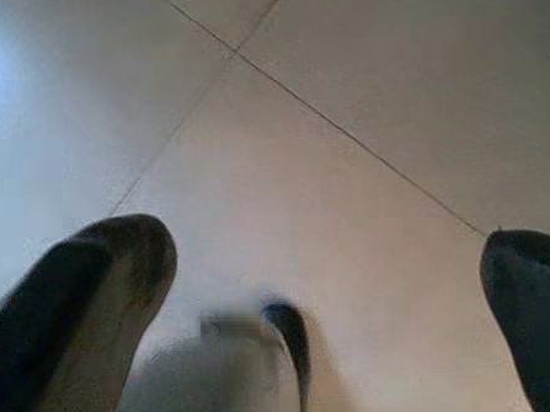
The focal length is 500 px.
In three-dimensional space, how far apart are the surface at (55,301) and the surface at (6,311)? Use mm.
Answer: 6mm.
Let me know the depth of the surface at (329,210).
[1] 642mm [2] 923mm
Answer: 1
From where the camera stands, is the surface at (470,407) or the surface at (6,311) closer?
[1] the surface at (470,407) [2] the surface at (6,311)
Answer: 2
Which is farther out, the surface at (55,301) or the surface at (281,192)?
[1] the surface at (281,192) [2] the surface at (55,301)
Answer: 1
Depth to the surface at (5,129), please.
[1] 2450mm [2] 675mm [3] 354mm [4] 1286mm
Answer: 2
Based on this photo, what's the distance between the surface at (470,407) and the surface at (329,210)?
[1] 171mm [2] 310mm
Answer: 2
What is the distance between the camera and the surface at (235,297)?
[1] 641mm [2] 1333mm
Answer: 1
